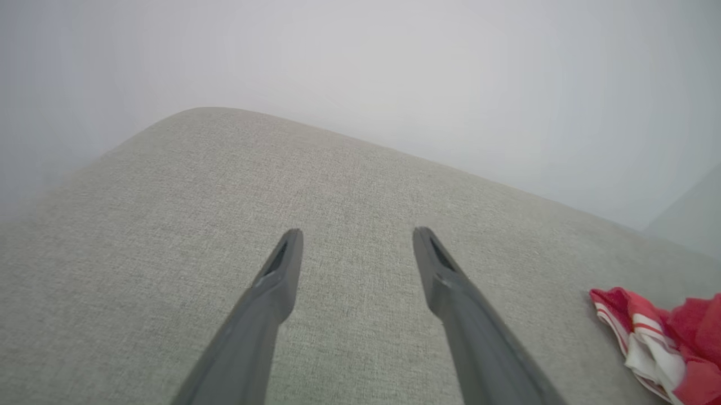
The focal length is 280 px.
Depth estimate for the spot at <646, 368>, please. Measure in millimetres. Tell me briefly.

About 198 mm.

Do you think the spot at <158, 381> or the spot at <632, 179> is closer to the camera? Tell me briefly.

The spot at <158, 381> is in front.

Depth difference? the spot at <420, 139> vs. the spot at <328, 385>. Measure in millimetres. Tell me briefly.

The spot at <420, 139> is 393 mm farther back.

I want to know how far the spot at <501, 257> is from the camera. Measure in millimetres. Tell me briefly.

The depth is 271 mm.

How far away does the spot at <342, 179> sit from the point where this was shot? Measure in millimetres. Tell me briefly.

Its depth is about 305 mm.

